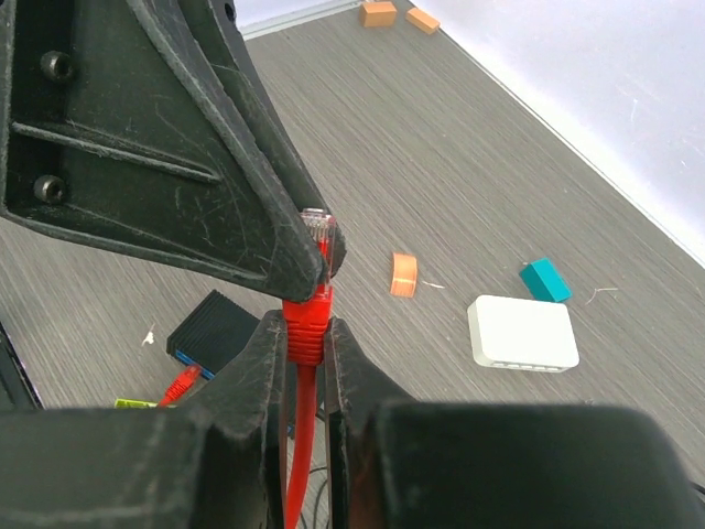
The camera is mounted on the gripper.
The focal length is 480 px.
The depth of point (x=426, y=177) is sixty centimetres.
The depth of point (x=449, y=55) is seventy-four centimetres.
From the camera's viewpoint, the farther of point (x=3, y=122) and point (x=320, y=107) is point (x=320, y=107).
